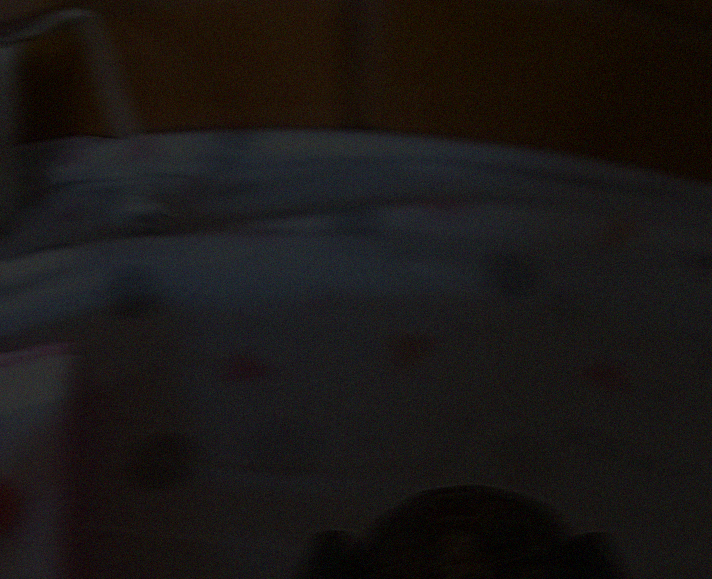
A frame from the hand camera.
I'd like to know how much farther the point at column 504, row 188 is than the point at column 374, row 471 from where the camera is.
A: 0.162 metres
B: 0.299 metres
A: 0.162 metres
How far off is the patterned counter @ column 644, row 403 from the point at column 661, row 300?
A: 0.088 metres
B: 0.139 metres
A: 0.088 metres
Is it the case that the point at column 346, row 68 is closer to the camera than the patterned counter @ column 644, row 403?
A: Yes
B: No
B: No
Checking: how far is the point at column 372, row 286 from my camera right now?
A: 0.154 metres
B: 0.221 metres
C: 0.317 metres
C: 0.317 metres
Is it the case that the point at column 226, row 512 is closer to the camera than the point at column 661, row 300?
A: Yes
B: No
A: Yes
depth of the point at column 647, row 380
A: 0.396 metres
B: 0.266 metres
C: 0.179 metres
B: 0.266 metres
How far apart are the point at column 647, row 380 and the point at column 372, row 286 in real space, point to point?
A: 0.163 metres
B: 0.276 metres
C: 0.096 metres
A: 0.163 metres
